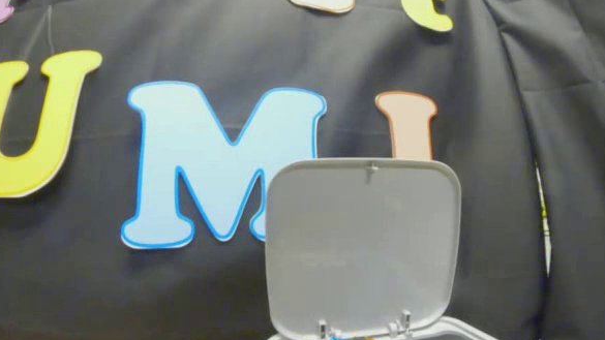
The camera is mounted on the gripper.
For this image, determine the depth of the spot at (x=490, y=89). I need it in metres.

~0.789 metres

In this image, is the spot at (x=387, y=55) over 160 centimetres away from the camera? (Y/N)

N

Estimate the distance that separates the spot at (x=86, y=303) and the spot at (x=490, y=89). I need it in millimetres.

~1090 millimetres

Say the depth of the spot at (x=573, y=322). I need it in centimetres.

~51.0 centimetres

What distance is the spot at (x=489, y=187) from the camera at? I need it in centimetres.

~70.3 centimetres

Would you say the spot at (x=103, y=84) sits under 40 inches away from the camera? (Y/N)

Y

